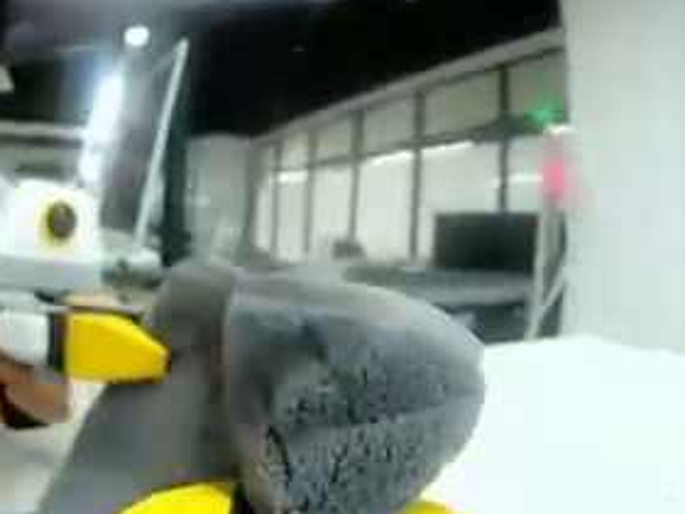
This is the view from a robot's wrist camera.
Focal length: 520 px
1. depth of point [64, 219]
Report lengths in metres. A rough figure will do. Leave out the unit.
0.25
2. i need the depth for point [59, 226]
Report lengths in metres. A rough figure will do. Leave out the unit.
0.25
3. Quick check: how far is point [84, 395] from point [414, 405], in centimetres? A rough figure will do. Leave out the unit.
44
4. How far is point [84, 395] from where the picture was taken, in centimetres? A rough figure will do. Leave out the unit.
43
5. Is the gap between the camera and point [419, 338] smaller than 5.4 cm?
Nope.
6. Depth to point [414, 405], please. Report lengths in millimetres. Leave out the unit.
90
